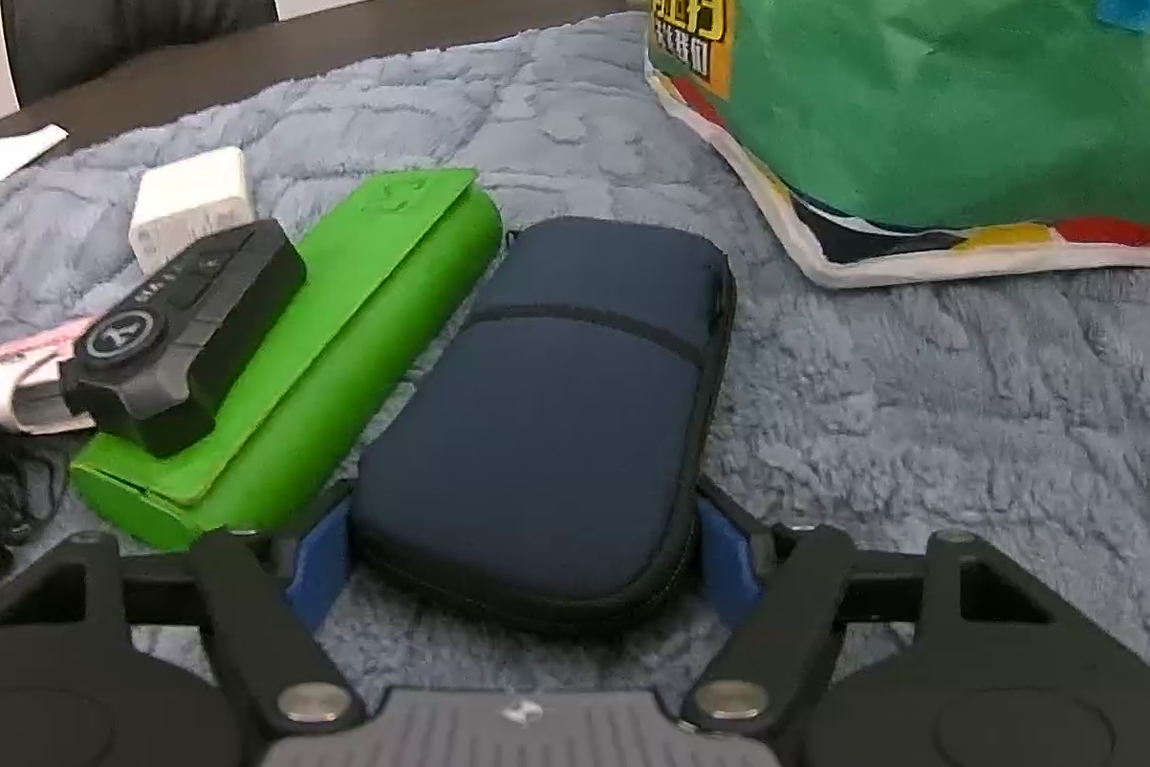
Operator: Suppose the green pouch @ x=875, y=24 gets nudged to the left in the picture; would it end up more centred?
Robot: Yes
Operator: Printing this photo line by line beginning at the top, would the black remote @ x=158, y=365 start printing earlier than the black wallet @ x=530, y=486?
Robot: Yes
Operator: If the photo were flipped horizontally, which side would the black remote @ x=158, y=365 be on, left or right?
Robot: Right
